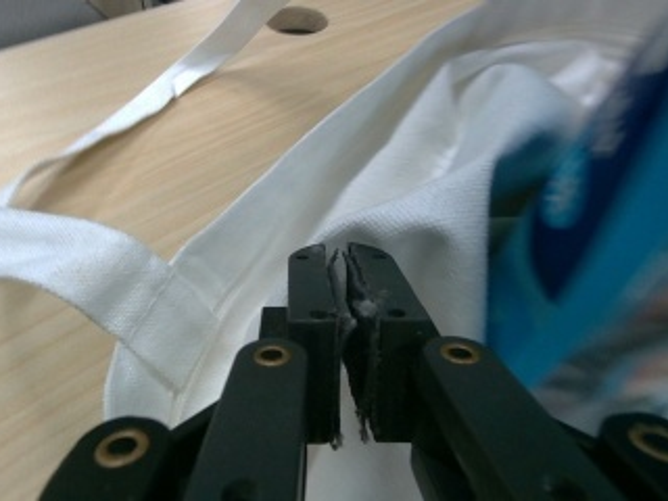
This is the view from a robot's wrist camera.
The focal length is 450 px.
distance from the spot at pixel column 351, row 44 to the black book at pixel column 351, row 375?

I don't see a black book.

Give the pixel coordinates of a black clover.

I can't tell, because I don't see any black clover.

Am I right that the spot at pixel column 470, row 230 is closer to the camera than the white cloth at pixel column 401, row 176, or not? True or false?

true

